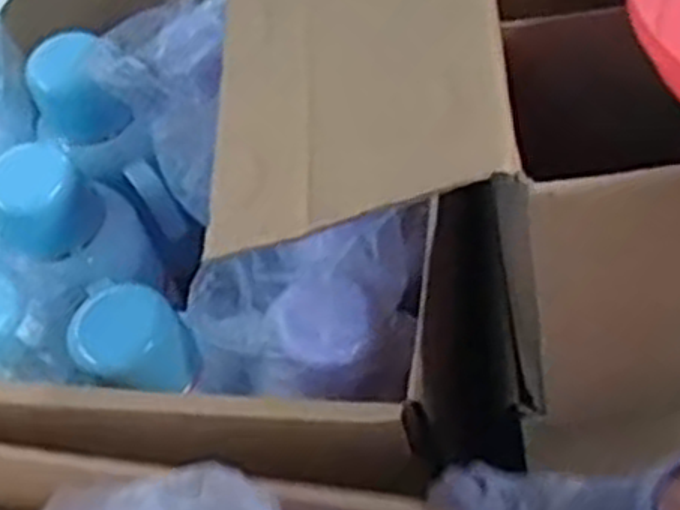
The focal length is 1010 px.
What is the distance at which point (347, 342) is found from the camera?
703 millimetres

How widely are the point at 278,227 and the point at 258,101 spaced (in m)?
0.09

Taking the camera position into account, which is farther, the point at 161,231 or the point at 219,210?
the point at 161,231

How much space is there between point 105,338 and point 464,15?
0.36 meters

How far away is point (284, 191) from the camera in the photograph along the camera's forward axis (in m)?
0.55

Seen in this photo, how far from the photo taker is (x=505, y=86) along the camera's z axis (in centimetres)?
53.2

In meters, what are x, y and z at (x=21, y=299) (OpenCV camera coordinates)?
(-0.239, 0.035, 0.803)

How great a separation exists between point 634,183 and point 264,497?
0.28 metres

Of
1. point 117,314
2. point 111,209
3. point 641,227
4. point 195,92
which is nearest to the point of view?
point 641,227

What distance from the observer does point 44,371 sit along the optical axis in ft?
2.60

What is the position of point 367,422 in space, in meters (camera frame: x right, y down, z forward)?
(0.018, 0.110, 0.661)

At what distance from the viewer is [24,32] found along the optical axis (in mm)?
1051

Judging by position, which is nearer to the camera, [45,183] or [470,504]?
[470,504]

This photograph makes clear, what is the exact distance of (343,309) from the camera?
716 mm

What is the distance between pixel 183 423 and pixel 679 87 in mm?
383

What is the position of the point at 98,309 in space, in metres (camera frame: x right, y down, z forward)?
(-0.175, 0.041, 0.768)

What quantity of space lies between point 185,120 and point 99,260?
162 mm

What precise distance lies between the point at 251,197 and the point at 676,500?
10.64 inches

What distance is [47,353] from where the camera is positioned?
794 mm

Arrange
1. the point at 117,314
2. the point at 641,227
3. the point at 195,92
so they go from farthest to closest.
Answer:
1. the point at 195,92
2. the point at 117,314
3. the point at 641,227

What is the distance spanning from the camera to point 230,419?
2.203 ft

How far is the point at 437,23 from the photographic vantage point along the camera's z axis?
1.967 ft
